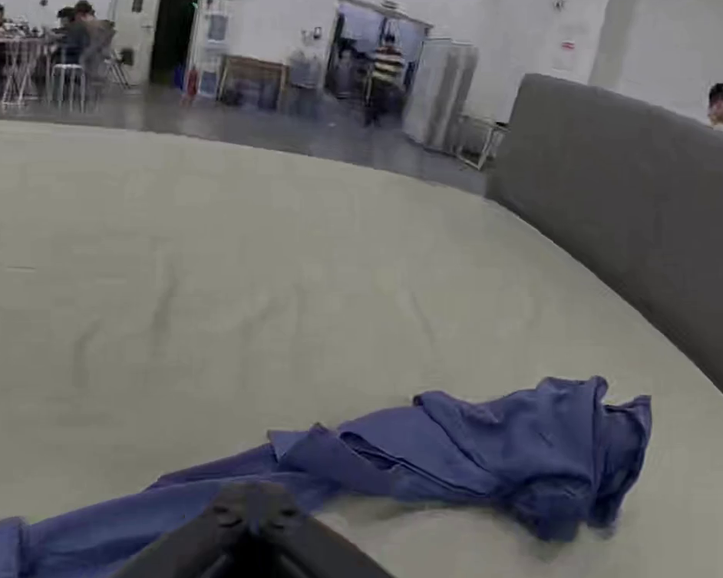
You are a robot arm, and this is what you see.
the point at (548, 170) camera distance: 134.3 cm
far object the point at (277, 316) vs the point at (507, 174): The point at (507, 174)
camera depth of the point at (271, 283): 55.9 cm
sensor-to-point at (84, 440) distance: 26.4 cm
camera-to-point at (480, 367) distance: 54.2 cm
